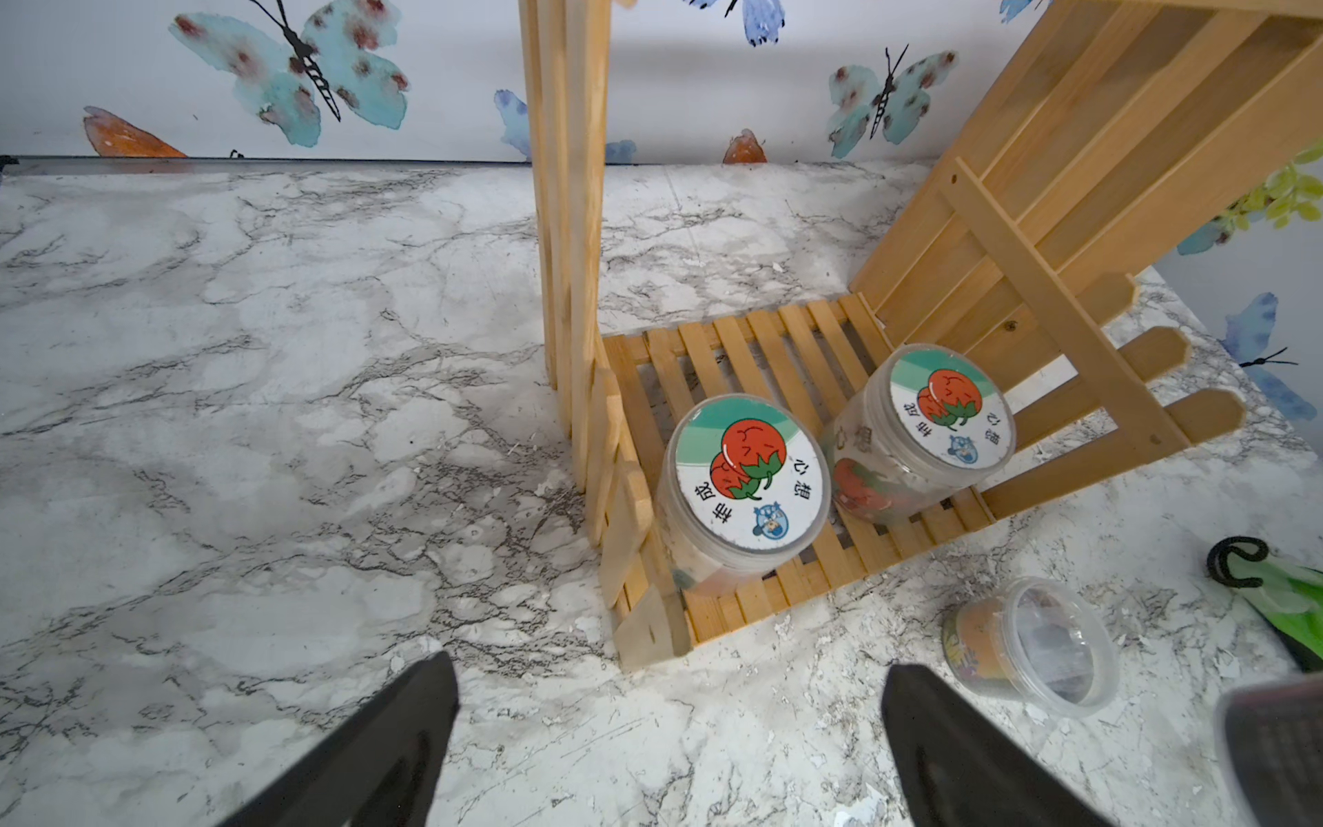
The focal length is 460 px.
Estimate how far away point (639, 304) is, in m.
0.40
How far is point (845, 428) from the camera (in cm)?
30.1
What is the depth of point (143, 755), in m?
0.22
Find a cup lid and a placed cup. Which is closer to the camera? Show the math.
Cup lid: at (751, 477), depth: about 22.4 cm
Placed cup: at (1027, 644), depth: about 26.4 cm
Comparison: 22.4 < 26.4
Closer: cup lid
